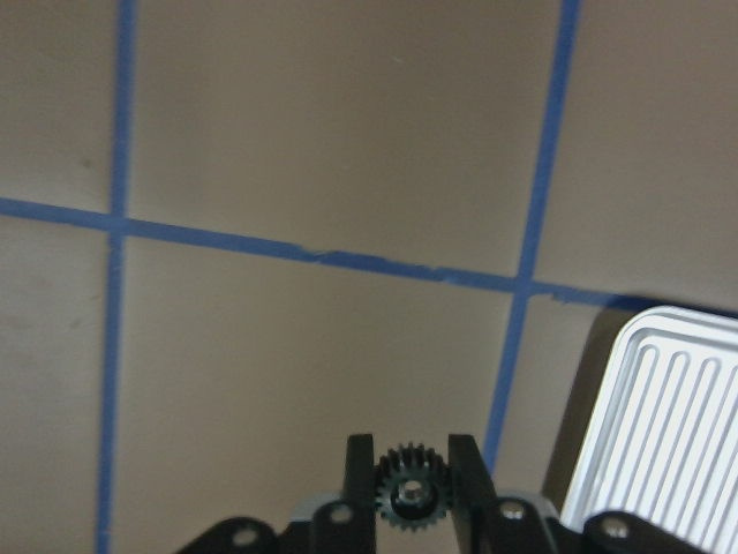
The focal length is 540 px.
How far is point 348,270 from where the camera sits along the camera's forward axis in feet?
1.122

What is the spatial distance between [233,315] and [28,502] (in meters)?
0.205

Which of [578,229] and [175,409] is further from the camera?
[175,409]

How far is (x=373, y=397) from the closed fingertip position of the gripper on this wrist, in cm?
20.3

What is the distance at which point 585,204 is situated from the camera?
13.16 inches

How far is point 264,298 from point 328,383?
0.071 meters

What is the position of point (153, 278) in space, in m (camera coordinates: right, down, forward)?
(-0.139, 0.001, 0.342)

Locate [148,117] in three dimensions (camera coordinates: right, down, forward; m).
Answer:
(-0.134, -0.096, 0.321)

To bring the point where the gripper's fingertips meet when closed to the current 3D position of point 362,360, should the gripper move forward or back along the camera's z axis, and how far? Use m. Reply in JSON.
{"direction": "forward", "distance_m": 0.195}

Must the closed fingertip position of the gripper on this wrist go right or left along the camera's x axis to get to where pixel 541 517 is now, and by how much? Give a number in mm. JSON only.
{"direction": "right", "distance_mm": 25}

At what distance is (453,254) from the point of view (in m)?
0.341

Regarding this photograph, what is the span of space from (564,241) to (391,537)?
0.787 feet

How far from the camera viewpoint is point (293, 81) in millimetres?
317

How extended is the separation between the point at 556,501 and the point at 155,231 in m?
0.328

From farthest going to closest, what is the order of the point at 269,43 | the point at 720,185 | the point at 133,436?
the point at 133,436, the point at 720,185, the point at 269,43

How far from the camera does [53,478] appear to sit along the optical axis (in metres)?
0.372

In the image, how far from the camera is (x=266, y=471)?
1.221ft

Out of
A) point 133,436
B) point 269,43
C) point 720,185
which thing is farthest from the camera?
point 133,436

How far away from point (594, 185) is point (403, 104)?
12.8cm

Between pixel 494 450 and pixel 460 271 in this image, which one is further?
pixel 494 450

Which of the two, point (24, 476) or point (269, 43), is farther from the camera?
point (24, 476)

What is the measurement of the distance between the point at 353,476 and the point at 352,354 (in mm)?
220

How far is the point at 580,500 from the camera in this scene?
0.376 metres

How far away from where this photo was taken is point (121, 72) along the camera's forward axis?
1.034 feet

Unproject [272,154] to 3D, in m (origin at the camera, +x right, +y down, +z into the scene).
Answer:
(-0.060, -0.075, 0.326)

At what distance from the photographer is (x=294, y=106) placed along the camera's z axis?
320 mm

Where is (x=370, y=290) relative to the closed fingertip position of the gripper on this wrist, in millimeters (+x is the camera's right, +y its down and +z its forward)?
(-12, -49, 185)
